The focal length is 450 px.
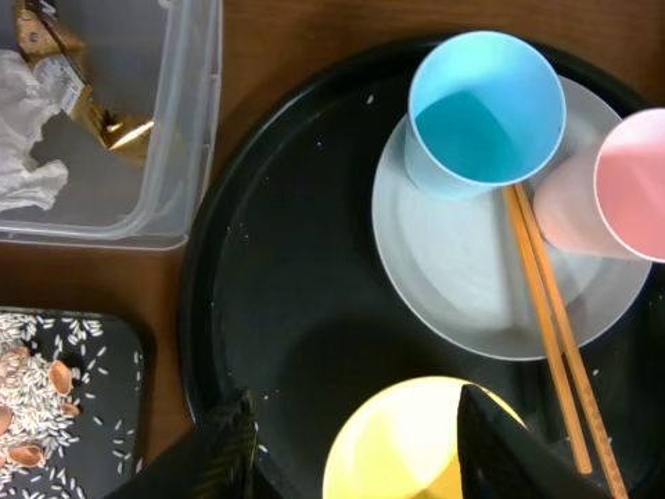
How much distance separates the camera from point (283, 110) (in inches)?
11.15

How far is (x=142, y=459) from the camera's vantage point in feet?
0.922

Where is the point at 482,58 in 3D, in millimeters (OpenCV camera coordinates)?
(79, -100, 231)

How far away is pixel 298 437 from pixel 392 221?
0.488ft

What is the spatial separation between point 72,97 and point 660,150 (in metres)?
0.323

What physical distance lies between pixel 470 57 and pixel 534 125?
5.0 centimetres

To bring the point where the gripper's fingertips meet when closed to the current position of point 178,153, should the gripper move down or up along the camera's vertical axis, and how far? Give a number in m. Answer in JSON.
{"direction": "up", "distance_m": 0.080}

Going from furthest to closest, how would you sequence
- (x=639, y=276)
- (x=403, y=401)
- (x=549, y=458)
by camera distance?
(x=639, y=276)
(x=403, y=401)
(x=549, y=458)

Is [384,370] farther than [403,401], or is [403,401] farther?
[384,370]

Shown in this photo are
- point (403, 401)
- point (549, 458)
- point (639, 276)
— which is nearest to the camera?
point (549, 458)

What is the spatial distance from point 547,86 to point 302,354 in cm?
20.7

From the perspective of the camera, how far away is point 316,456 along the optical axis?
282mm

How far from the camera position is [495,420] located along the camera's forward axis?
0.073 meters

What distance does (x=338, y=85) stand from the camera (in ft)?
0.955

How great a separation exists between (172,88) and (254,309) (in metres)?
0.143

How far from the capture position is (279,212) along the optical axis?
0.967ft

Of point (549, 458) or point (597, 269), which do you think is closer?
point (549, 458)

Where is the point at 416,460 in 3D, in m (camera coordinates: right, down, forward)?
(0.053, 0.133, 0.279)

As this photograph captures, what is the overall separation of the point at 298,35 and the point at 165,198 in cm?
16.8

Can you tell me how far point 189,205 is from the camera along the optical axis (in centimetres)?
27.6

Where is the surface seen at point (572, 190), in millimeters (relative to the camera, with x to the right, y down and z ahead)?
(127, -31, 230)

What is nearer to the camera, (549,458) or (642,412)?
(549,458)

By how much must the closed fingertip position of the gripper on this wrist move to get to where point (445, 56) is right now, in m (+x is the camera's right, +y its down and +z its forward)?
(0.052, -0.131, 0.127)

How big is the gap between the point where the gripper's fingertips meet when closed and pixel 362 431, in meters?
0.167

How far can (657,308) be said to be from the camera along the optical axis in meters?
0.293

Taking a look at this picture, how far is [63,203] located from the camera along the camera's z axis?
289 mm

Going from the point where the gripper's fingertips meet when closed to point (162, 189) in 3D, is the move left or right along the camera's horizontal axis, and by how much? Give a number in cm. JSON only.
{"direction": "left", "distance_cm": 7.7}
